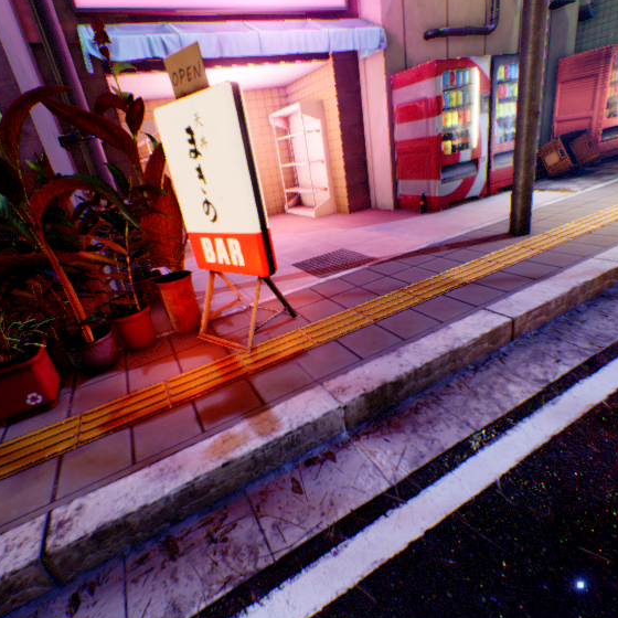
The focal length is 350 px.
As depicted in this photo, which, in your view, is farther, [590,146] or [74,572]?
[590,146]

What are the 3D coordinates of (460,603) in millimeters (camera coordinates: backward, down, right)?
(-1247, 986, 509)

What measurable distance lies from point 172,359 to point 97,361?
19.9 inches

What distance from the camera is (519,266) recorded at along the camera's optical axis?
319 cm

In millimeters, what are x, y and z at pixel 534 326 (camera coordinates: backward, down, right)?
(-2574, 114, 1615)

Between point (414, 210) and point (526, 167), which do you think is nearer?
point (526, 167)

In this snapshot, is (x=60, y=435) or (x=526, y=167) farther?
(x=526, y=167)

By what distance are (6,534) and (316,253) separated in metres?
3.76

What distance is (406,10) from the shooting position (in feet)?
17.2

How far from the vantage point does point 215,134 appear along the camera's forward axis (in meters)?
2.12

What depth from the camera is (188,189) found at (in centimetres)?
251

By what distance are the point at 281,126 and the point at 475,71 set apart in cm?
372

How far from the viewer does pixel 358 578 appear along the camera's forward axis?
1355 millimetres

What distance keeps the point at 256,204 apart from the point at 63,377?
1934 millimetres

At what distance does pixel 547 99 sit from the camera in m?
7.33

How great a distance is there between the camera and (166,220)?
2.78m

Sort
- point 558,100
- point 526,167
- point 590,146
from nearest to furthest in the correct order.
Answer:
point 526,167 → point 590,146 → point 558,100

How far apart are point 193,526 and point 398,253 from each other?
331cm

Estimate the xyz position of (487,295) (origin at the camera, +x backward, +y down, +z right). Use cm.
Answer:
(-278, -12, 138)

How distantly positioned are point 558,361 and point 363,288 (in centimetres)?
156

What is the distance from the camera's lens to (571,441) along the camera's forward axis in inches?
68.6

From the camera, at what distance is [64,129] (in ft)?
14.0

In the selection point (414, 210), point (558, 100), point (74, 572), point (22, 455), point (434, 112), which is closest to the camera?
point (74, 572)
